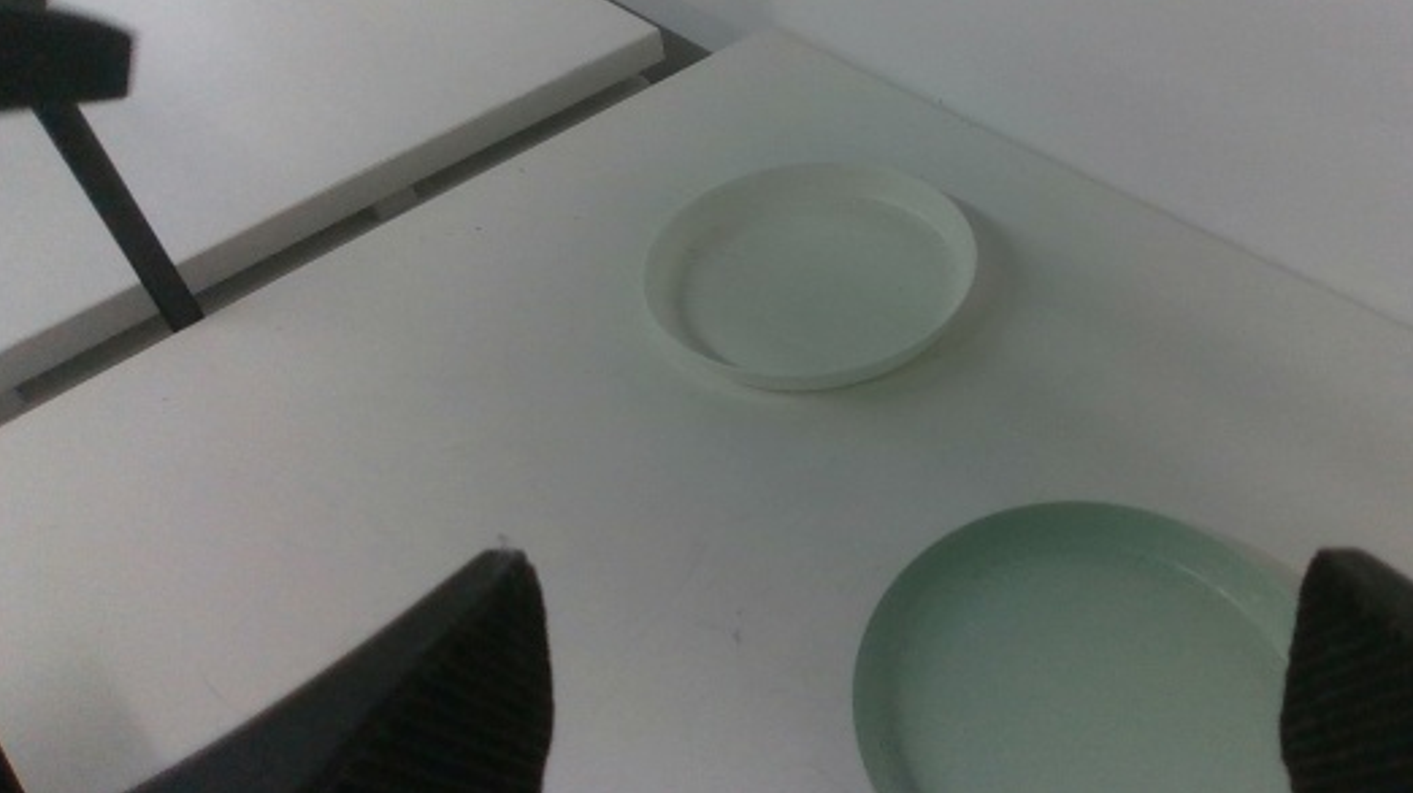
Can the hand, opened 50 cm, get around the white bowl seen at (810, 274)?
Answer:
Yes
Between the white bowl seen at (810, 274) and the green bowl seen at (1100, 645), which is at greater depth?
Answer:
The white bowl
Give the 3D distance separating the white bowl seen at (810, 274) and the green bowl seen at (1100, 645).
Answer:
About 27.2 cm
